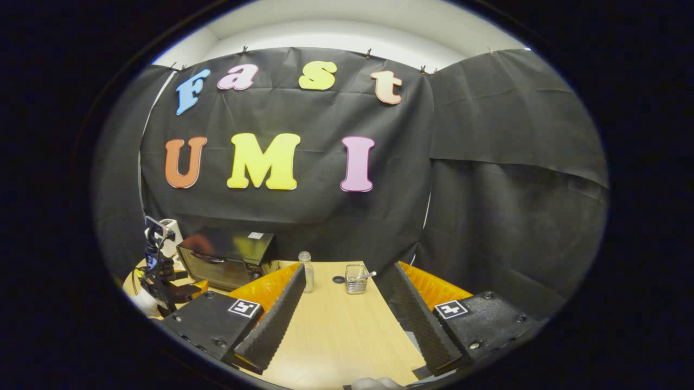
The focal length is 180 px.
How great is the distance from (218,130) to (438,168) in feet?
3.77

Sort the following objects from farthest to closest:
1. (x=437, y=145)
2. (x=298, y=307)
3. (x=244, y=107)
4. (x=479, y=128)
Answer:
(x=437, y=145), (x=244, y=107), (x=479, y=128), (x=298, y=307)

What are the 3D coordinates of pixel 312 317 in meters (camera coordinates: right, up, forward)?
(-0.109, -0.417, 0.412)

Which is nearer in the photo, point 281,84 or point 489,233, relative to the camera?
point 489,233

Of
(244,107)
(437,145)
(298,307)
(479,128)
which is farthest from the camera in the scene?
(437,145)

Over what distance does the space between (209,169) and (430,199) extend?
3.769 feet

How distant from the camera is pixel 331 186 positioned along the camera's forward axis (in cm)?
78.7

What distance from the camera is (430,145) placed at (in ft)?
2.77

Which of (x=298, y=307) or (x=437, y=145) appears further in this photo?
(x=437, y=145)

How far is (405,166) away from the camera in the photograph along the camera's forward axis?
0.84 m

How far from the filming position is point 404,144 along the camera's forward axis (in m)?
0.83

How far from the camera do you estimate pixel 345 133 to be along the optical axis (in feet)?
2.52

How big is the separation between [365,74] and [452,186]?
829 mm

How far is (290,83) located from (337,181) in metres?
0.64

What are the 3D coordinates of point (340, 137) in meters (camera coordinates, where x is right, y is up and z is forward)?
(-0.032, 0.330, 0.767)

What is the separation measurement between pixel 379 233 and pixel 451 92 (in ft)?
3.22

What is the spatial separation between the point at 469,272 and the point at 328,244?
68.7cm

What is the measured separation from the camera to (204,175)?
2.013ft

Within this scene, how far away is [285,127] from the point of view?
2.321 ft

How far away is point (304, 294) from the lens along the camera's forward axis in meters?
0.52

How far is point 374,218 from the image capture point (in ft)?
2.80

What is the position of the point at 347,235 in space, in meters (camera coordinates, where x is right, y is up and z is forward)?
(0.004, -0.204, 0.841)
